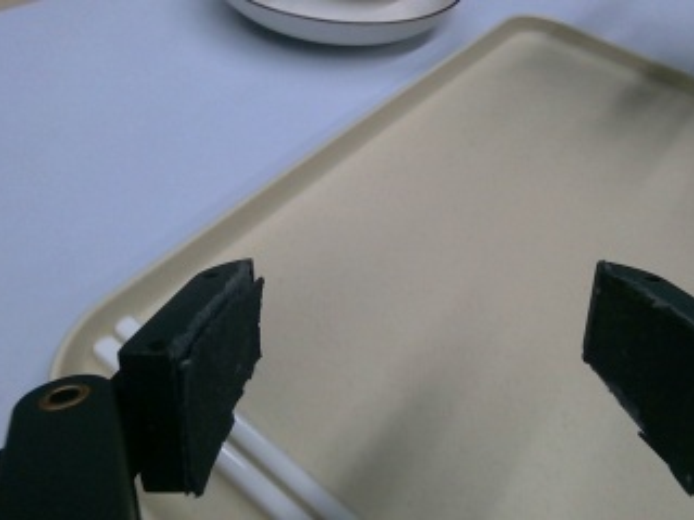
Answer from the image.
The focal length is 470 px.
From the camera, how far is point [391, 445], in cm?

About 15.4 cm.

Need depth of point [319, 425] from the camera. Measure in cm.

About 15.8 cm.

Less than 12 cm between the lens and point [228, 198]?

No.

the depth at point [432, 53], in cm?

About 31.6 cm.

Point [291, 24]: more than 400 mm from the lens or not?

No.

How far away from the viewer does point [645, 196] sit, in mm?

About 237 mm.

